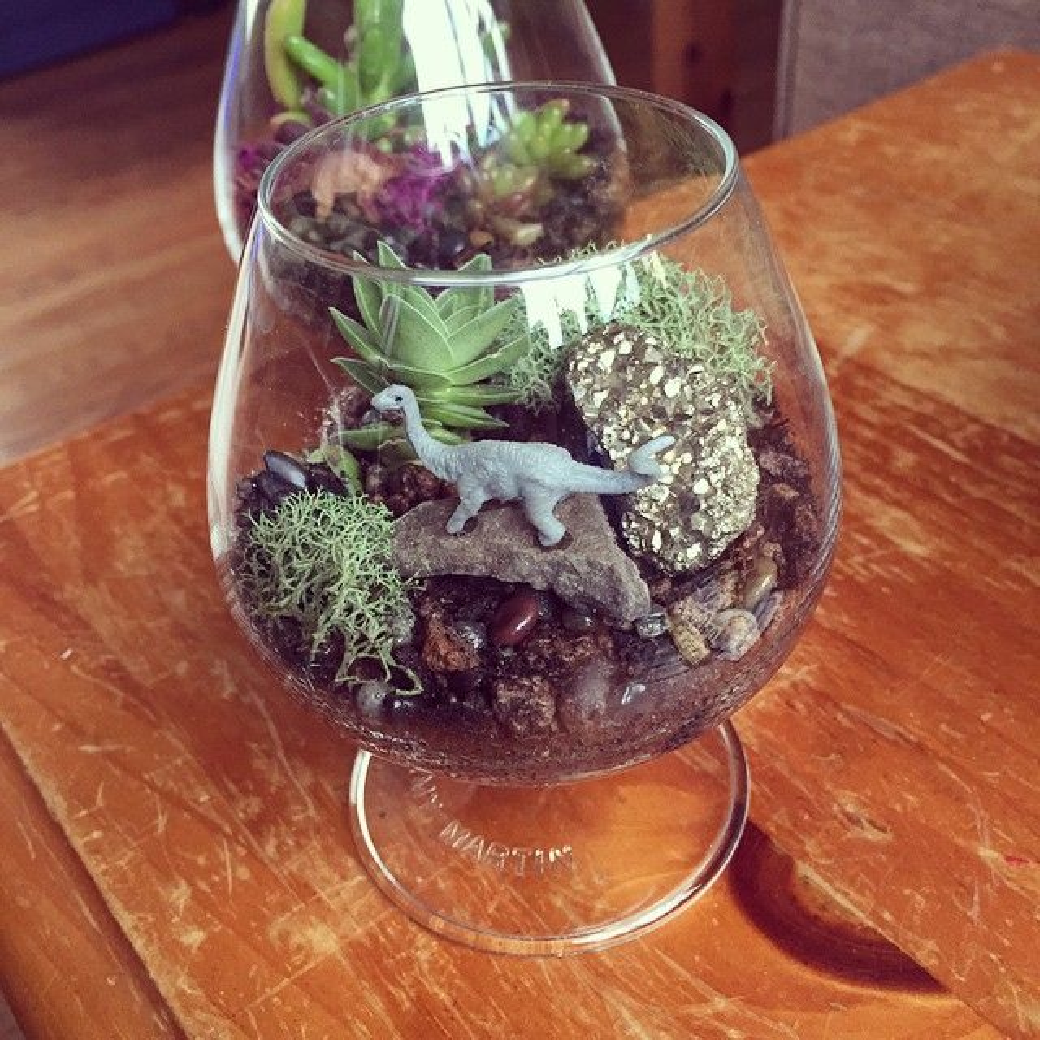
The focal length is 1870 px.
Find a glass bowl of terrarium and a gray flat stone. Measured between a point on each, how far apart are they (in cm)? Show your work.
Glass bowl of terrarium: pixel (522, 493), depth ≈ 28.8 cm
Gray flat stone: pixel (524, 553), depth ≈ 29.1 cm
Gap across the image ≈ 0.9 cm
Depth gap = 29.1 − 28.8 = 0.3 cm
Distance = √(gap across the image² + depth gap²) = √(0.9² + 0.3²) = 0.9 cm
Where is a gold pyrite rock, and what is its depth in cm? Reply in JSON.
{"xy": [697, 455], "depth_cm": 29.1}
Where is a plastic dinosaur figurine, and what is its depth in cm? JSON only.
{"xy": [519, 470], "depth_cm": 28.6}
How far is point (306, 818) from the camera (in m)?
0.357
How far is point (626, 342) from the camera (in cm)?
29.1
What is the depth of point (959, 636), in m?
0.381
